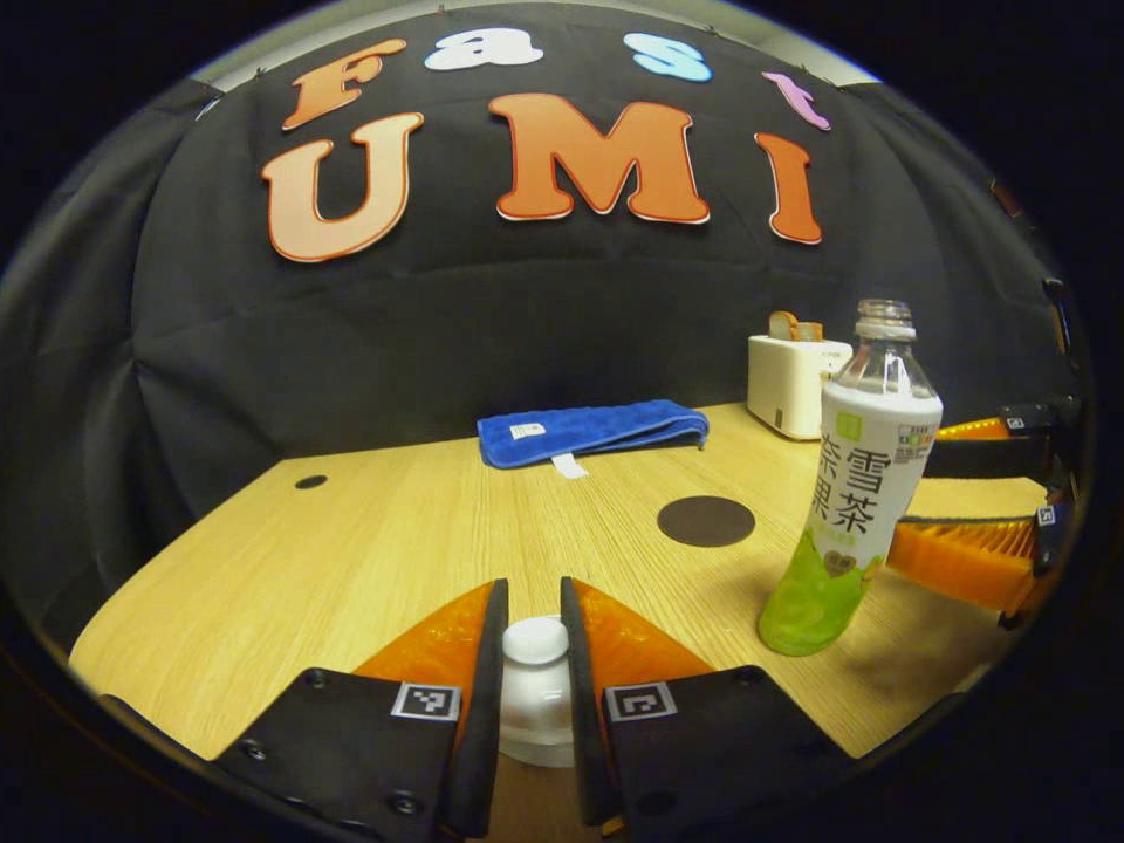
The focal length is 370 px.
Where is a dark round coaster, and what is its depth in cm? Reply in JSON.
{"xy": [707, 522], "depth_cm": 32.4}
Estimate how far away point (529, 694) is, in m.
0.082
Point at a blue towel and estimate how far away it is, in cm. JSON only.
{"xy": [588, 429], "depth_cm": 57.8}
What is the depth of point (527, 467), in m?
0.539
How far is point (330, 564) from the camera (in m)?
0.314
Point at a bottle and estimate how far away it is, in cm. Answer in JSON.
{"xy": [833, 560], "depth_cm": 12.4}
